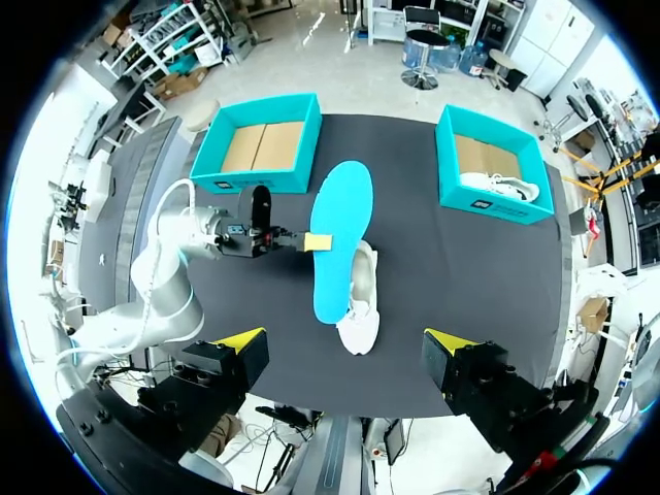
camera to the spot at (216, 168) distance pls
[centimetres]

63.3

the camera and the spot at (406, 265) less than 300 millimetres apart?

No

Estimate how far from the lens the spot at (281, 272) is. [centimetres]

59.7

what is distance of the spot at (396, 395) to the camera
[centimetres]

52.7

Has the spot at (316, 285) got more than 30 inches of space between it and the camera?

No

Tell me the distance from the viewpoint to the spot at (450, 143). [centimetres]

49.3

